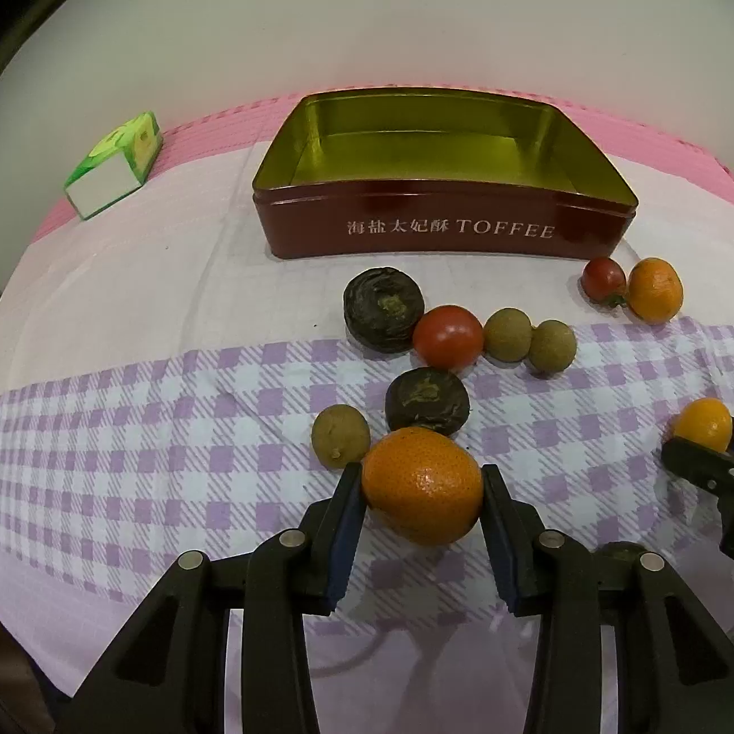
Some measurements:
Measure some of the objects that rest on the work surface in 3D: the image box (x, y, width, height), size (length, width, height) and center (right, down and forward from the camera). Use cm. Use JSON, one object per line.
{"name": "red tomato", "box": [413, 305, 71, 66], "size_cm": [2.9, 2.6, 2.5], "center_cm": [3.5, -1.0, 15.2]}
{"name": "dark dried mushroom", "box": [343, 267, 82, 86], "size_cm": [3.5, 3.3, 2.7], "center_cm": [0.8, -2.3, 16.0]}
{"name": "olive green round fruit", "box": [528, 320, 49, 54], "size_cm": [2.2, 2.0, 2.1], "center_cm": [8.6, -0.8, 14.8]}
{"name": "olive green round fruit", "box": [483, 308, 50, 54], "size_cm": [2.1, 2.1, 2.1], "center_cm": [6.4, -1.3, 15.3]}

